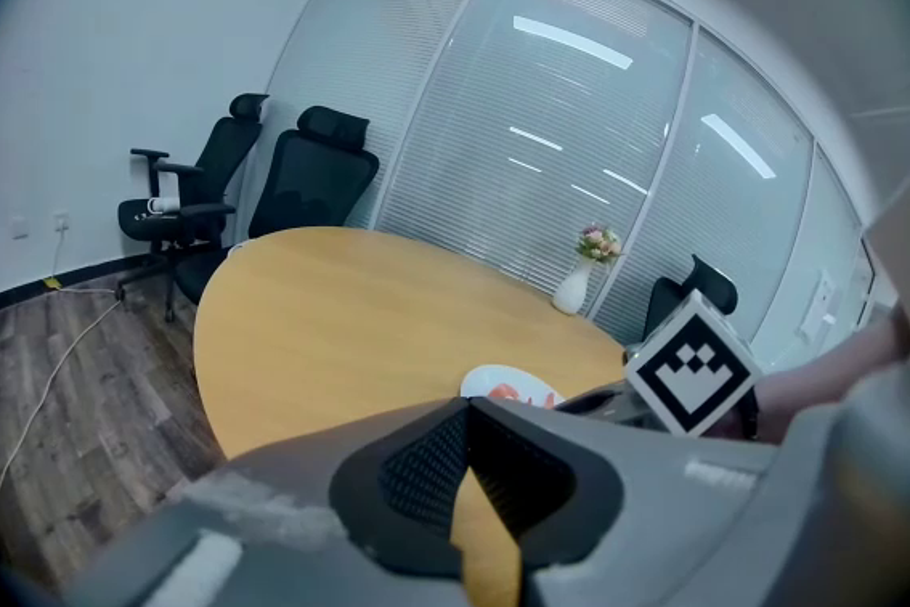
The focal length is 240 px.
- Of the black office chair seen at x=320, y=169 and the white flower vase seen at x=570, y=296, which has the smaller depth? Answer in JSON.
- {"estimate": "white flower vase"}
